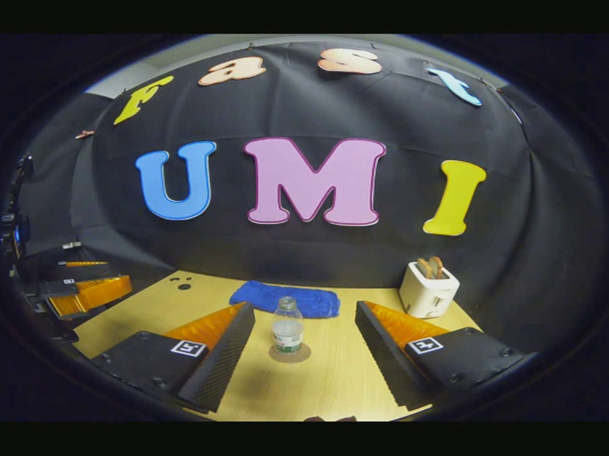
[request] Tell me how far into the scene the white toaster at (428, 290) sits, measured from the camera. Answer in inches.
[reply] ~17.4 in
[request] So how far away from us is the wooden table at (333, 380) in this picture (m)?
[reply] ~0.279 m
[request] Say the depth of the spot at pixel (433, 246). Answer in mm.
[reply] ~565 mm
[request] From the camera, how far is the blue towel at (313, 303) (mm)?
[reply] ~590 mm
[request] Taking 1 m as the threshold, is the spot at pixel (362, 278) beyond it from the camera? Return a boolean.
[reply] false
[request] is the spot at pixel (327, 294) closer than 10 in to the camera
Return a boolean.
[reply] false
